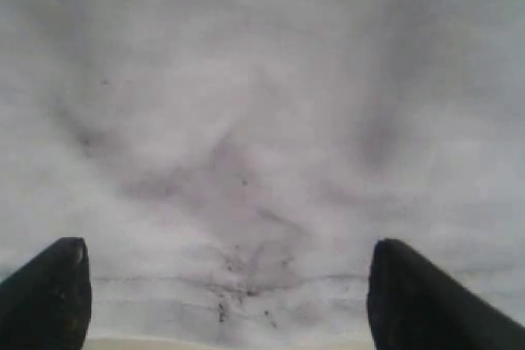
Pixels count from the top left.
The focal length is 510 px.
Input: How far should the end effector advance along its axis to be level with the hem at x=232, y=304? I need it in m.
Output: That'd be 0.028 meters.
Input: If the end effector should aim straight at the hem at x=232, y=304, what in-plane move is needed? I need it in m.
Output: Jog 0.001 meters to the right and 0.032 meters down.
